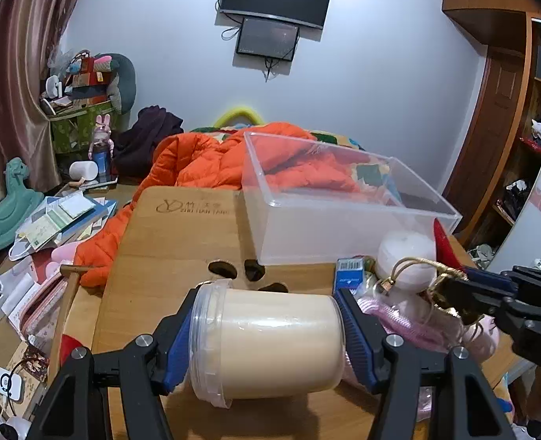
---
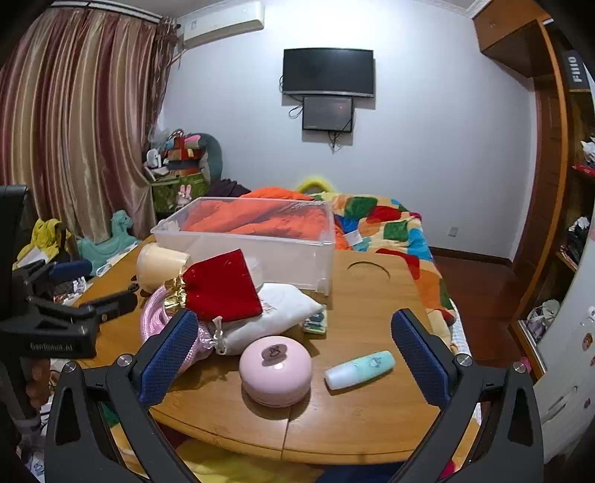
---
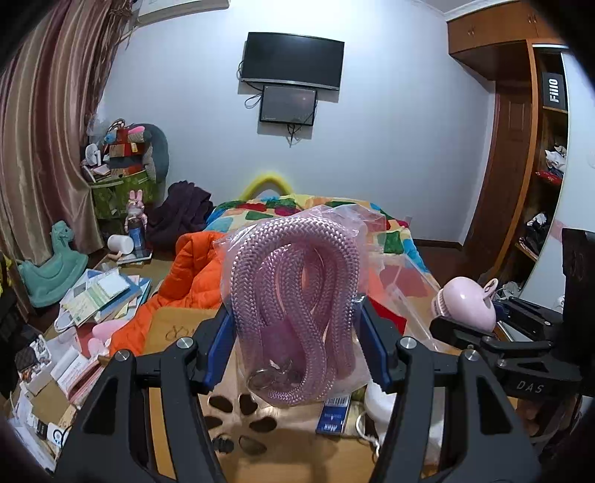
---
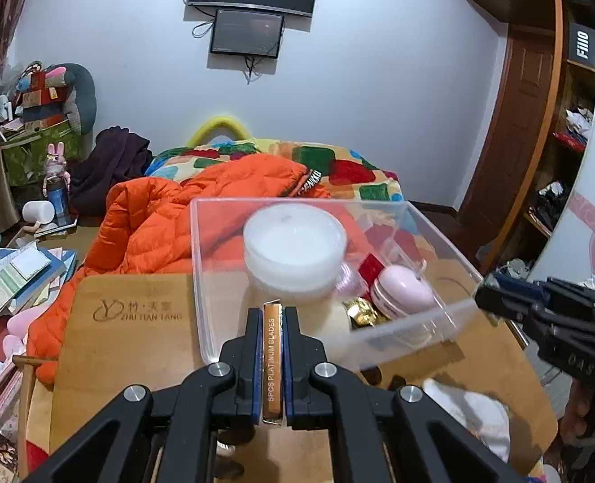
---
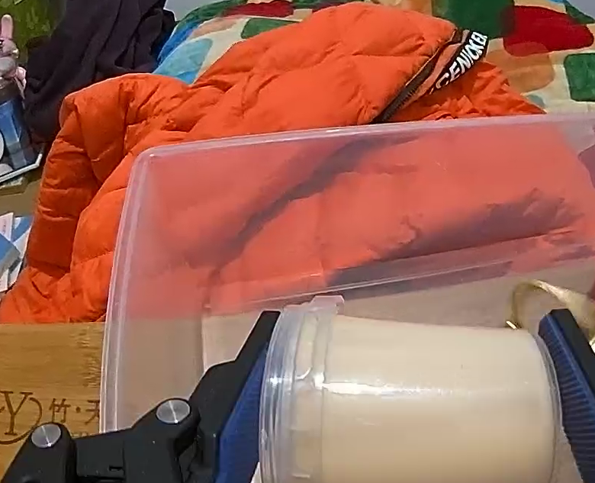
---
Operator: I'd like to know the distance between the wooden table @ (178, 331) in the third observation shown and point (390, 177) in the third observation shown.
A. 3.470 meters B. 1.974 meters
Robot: B.
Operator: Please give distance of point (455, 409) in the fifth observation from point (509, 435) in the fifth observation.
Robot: 0.014 meters
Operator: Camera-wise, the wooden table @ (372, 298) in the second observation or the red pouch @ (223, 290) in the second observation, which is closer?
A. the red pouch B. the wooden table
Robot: A.
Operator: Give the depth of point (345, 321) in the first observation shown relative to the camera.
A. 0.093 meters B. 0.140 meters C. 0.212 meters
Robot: A.
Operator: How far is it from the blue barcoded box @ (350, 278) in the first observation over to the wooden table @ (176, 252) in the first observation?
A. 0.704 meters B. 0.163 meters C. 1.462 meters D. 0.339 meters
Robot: B.
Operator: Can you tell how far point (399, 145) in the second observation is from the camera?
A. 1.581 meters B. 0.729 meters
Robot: A.
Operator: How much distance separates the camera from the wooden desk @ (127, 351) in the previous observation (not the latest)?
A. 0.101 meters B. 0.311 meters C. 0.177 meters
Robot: C.
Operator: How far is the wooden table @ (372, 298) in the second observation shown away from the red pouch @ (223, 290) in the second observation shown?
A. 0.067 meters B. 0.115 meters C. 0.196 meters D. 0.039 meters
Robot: C.
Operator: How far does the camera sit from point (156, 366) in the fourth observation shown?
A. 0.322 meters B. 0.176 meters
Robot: B.
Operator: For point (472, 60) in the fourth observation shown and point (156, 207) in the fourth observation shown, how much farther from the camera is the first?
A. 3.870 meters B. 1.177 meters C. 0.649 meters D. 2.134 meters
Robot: B.
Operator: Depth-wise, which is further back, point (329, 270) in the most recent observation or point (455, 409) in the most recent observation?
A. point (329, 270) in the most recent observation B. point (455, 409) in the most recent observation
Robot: A.
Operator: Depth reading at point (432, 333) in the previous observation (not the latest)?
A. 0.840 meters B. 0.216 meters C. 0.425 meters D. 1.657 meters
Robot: B.
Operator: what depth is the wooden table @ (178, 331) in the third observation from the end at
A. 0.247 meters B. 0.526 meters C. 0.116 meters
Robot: A.
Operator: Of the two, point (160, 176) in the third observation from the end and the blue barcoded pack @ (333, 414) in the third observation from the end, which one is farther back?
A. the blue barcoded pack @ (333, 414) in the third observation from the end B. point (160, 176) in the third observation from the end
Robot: B.
